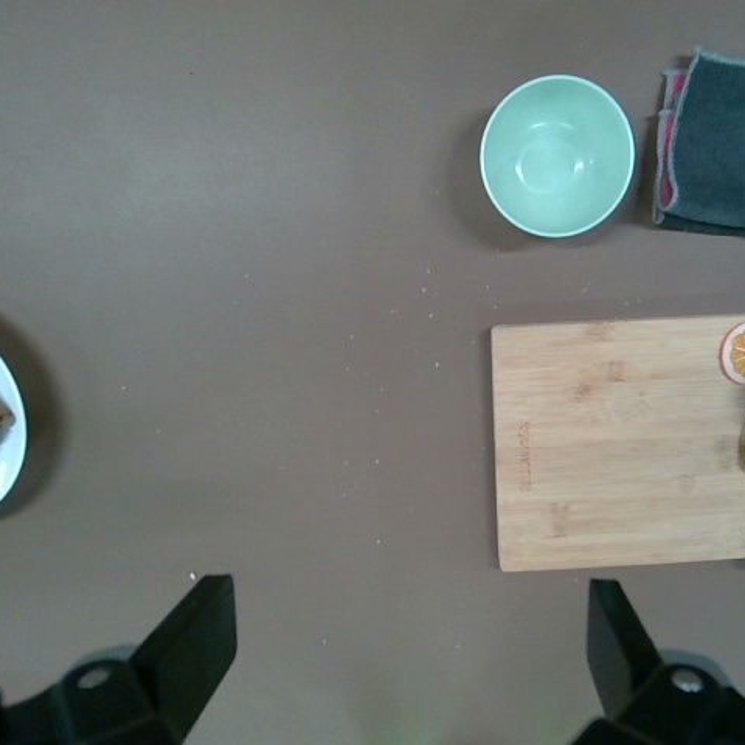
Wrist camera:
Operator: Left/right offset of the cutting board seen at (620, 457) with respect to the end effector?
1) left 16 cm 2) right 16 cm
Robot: 2
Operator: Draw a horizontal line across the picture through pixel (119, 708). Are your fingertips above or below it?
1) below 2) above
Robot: 2
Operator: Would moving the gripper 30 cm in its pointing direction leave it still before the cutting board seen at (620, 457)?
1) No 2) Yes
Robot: 2
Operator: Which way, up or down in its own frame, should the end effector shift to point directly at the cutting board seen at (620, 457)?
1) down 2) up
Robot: 1
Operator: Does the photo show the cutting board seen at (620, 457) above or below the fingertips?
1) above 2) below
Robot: 1
